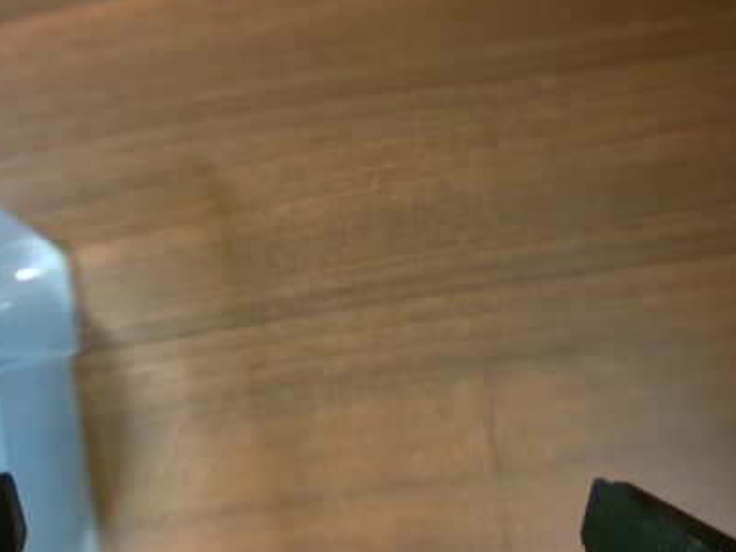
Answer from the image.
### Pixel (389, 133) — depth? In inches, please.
Depth: 13.7 in.

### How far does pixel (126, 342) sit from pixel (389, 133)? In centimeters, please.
My estimate is 19.3 cm.

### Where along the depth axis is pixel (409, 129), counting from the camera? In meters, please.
Depth: 0.349 m.

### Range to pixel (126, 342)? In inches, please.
12.7 in, roughly.

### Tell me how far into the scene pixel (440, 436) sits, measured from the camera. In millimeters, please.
It's roughly 314 mm from the lens.

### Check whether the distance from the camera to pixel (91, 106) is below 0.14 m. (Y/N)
N

